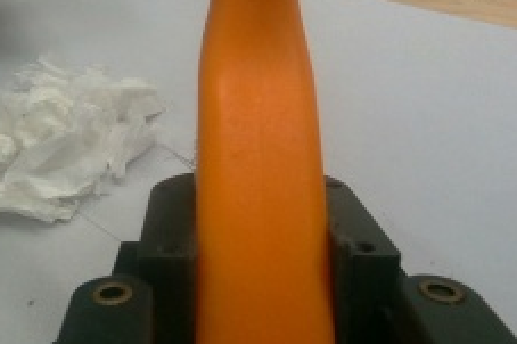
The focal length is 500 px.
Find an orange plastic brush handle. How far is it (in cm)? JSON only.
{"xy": [265, 313], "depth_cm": 7.5}
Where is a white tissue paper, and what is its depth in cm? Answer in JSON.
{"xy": [51, 135], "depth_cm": 26.4}
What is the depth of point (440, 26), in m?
0.363
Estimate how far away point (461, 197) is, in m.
0.239
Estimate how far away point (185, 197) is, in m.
0.096
